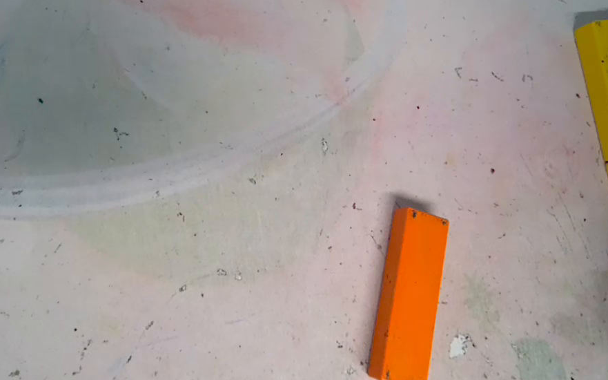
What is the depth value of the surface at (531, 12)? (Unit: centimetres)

About 33.2 cm

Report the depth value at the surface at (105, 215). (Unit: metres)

About 0.218 m

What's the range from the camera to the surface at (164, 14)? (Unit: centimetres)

About 23.9 cm

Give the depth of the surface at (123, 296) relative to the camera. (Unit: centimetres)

About 21.7 cm

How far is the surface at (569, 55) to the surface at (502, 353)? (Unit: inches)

About 7.7 in

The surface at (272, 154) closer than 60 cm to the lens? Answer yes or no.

Yes

